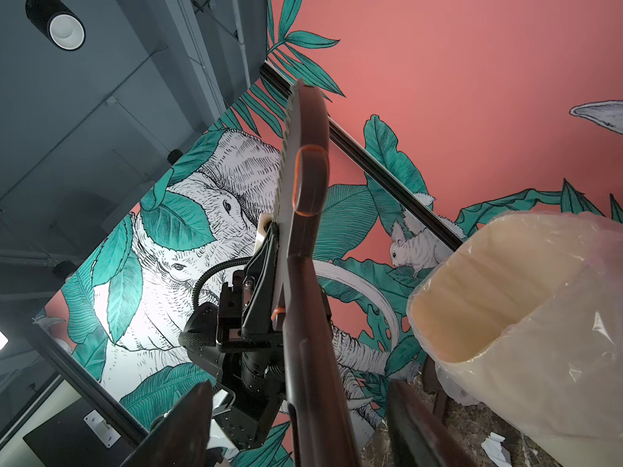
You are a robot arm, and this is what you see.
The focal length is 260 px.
**As seen in the photo, which lies farther from the camera: the surface at (498, 88) or the surface at (512, 332)?**
the surface at (498, 88)

**As seen in the photo, which lies farther from the camera: the surface at (599, 154) or the surface at (497, 387)?**
the surface at (599, 154)

**As seen in the photo, which lies farther from the camera: the surface at (268, 173) or the surface at (601, 107)?**
the surface at (268, 173)

**How far is the surface at (471, 242) from where the picture was taken?**
43.8 cm

**In the actual world, the surface at (498, 88) is how far from the surface at (268, 173)?**
58.9 cm

**How far would I have to move to get from the surface at (601, 107) to the surface at (471, 242) in a straight line?**
24.1 cm

